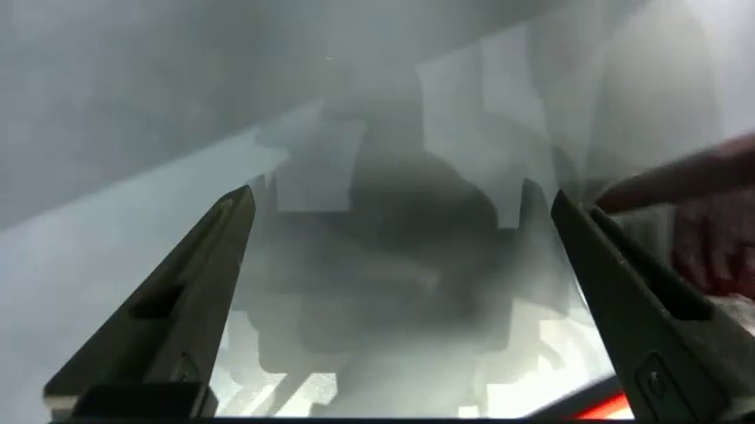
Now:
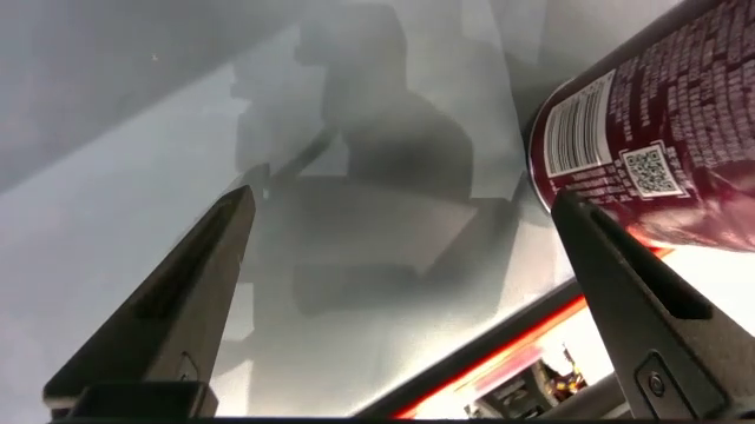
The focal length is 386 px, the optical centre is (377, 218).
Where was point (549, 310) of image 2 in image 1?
hidden
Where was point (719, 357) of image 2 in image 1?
on the gripper
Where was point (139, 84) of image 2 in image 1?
[291, 82]
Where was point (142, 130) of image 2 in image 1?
[287, 124]
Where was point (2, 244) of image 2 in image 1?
[136, 215]
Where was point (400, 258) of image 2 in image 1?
[528, 282]
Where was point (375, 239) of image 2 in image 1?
[504, 260]
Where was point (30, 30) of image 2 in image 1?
[199, 24]
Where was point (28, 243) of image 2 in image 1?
[160, 217]
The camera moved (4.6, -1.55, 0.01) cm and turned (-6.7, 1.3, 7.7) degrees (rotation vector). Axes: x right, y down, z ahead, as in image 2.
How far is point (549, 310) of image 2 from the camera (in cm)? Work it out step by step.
Match in image 1: hidden, so can't triangulate
Depth ≈ 14.2 cm
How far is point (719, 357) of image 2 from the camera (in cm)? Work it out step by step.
Match in image 1: it moves with the camera, so can't triangulate
Depth ≈ 7.2 cm
